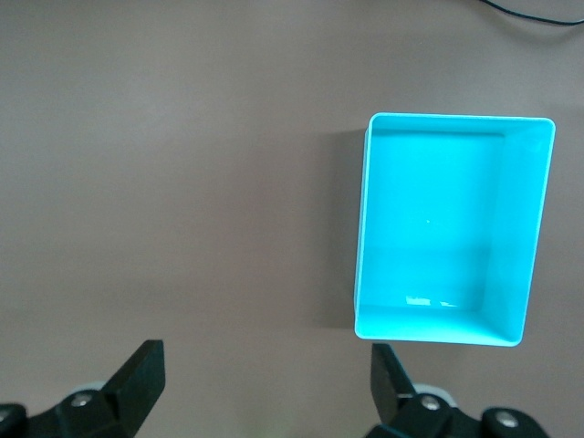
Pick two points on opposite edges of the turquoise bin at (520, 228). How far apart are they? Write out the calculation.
Actual size ≈ 32.0 cm
Opposite edges: (446, 342), (461, 115)
Size in pixels = √((461 − 446)² + (342 − 115)²) = 227 px
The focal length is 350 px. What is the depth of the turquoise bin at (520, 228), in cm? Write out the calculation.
Distance = focal length × actual size ÷ size in pixels = 350 × 32.0 ÷ 227 = 49.3 cm
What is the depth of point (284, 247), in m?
0.60
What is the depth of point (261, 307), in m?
0.62
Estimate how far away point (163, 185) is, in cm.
59.3
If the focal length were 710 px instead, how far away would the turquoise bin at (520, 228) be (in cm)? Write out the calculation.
Distance = focal length × actual size ÷ size in pixels = 710 × 32.0 ÷ 227 = 100.1 cm
